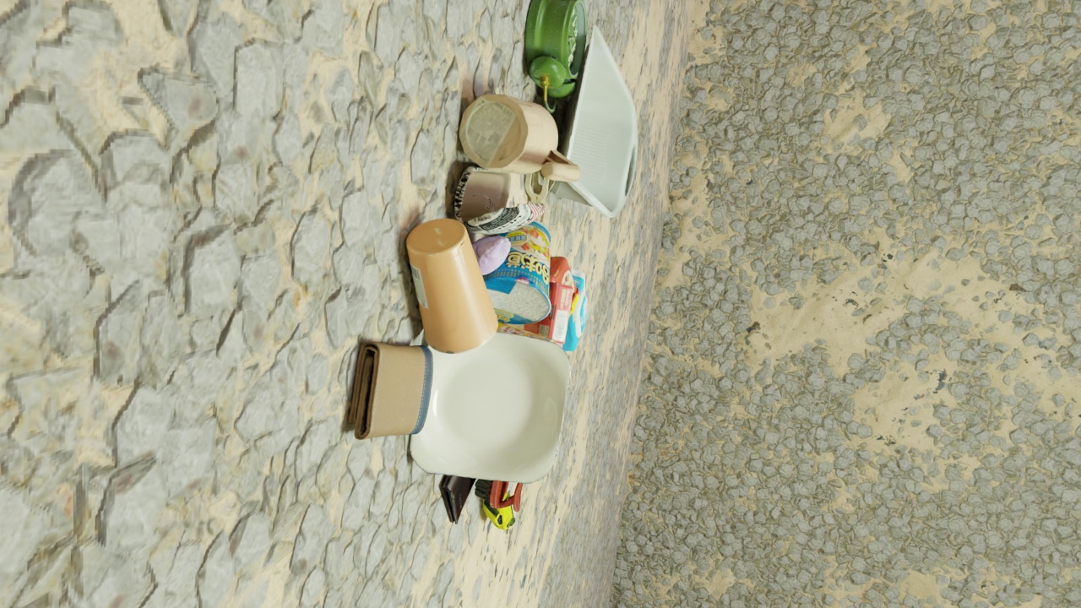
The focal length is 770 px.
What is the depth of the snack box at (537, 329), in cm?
103.1
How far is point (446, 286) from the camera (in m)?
0.732
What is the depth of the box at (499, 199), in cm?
88.3
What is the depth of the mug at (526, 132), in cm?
85.3
